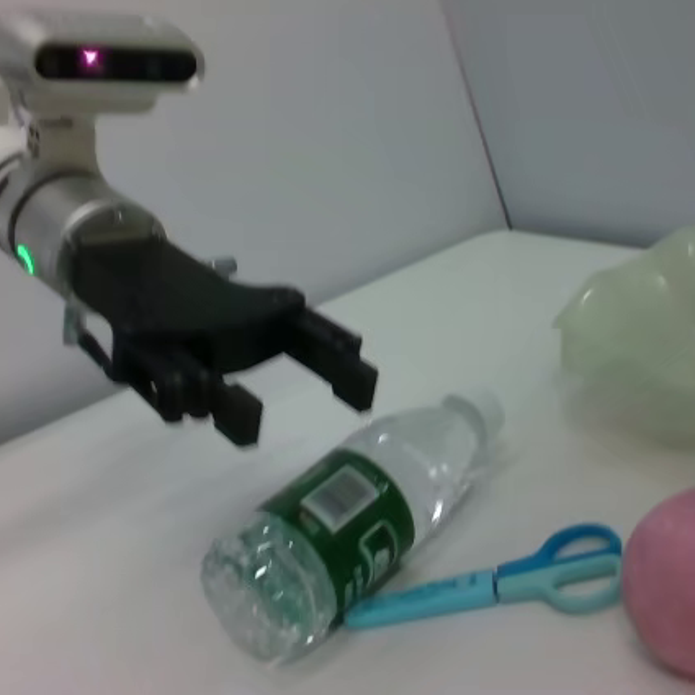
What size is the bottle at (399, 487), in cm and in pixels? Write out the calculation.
Real size ≈ 18.0 cm
Edge pixels: (222, 626), (501, 409)
Apparent size = √((501 - 222)² + (626 - 409)²) = 353 px
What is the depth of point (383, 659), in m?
0.41
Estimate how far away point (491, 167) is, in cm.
100.8
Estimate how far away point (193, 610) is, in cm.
49.3
